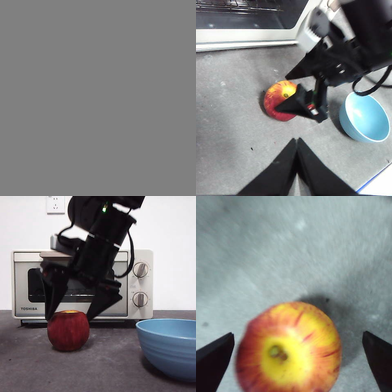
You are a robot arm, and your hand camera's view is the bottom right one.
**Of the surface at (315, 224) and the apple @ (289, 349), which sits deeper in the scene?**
The surface at (315, 224), I'd say.

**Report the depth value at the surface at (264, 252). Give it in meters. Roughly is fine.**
It's roughly 0.18 m from the lens.

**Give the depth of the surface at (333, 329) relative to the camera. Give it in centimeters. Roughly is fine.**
Maybe 11 cm.

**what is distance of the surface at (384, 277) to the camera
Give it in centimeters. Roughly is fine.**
The surface at (384, 277) sits about 16 cm away.

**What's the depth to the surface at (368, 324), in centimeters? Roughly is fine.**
Its depth is about 16 cm.

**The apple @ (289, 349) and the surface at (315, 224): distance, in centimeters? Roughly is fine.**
It comes to 12 cm.

